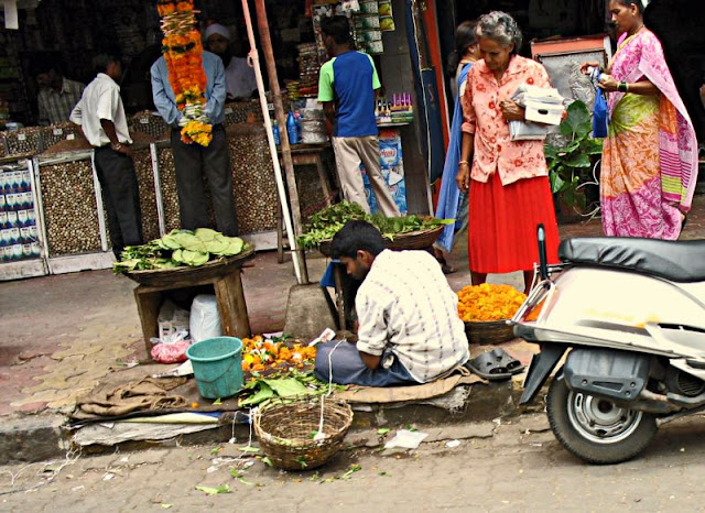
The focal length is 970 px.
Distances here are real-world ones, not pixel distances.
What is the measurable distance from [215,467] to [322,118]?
15.2 ft

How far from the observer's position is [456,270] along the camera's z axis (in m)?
8.28

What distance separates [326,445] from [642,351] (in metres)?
1.60

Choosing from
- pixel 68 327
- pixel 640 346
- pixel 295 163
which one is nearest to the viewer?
pixel 640 346

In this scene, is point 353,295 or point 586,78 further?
point 586,78

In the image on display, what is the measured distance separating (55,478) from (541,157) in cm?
358

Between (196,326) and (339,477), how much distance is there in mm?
1976

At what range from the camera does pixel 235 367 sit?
18.4 ft

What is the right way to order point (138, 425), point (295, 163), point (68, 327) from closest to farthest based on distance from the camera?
point (138, 425)
point (68, 327)
point (295, 163)

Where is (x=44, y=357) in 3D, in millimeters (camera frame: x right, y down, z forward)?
(-2253, 737, 7082)

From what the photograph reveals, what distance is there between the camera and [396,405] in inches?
213

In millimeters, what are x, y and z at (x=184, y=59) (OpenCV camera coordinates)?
(-1369, -1603, 7891)

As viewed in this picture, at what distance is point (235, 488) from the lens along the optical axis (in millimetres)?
4922

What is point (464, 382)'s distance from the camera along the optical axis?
5434 mm

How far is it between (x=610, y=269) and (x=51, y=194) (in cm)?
679

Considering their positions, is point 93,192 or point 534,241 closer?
point 534,241

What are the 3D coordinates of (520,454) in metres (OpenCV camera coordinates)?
(0.86, 1.01, 4.96)

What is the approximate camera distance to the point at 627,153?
625 cm

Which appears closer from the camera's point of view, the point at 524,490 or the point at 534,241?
the point at 524,490

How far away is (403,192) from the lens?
956cm

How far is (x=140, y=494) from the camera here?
16.4 ft

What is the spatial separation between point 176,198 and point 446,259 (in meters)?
2.88

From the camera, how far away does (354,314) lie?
6.55m
